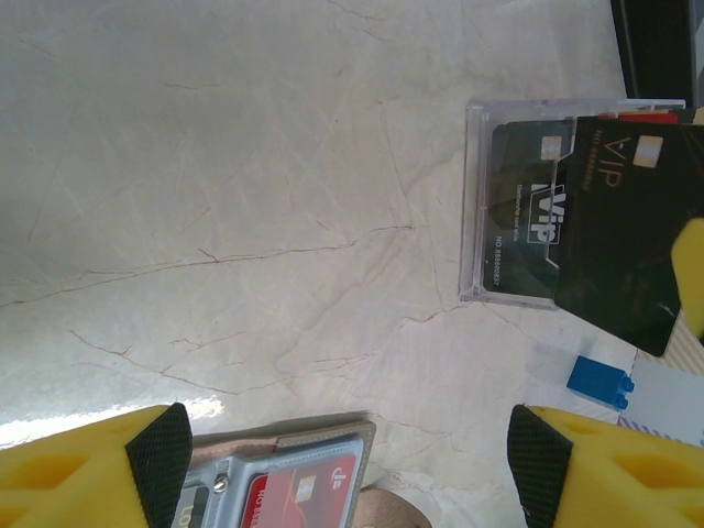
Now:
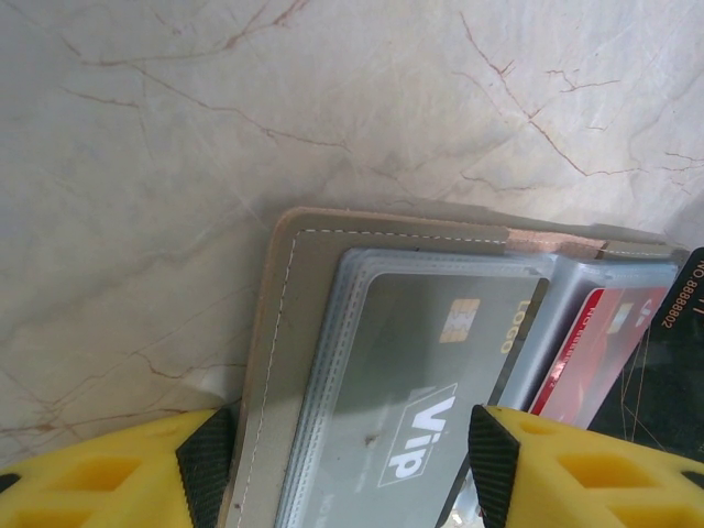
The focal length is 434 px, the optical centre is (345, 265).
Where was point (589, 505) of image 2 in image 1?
on the gripper
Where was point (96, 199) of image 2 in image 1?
out of view
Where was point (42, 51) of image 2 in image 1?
out of view
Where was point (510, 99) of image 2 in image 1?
[138, 367]
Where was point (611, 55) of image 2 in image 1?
[230, 320]
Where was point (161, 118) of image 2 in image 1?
out of view
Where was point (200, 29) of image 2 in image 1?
out of view
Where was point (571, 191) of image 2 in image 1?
[225, 408]
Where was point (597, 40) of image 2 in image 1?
[213, 315]
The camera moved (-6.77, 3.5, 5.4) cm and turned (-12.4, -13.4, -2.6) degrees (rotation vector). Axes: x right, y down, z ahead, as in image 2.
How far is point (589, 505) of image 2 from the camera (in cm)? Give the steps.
In image 1: it moves with the camera, so can't triangulate
Estimated depth ≈ 5.4 cm
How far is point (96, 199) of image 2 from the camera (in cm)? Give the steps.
In image 1: out of view, so can't triangulate
Estimated depth ≈ 6.4 cm
